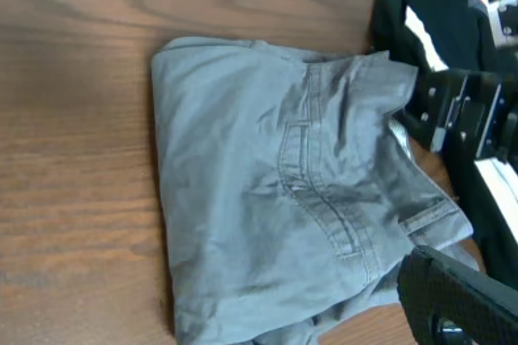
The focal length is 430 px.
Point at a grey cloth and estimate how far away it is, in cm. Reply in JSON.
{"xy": [303, 203], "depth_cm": 35.5}
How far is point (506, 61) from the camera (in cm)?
59.0
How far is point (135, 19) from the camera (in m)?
0.42
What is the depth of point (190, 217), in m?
0.33
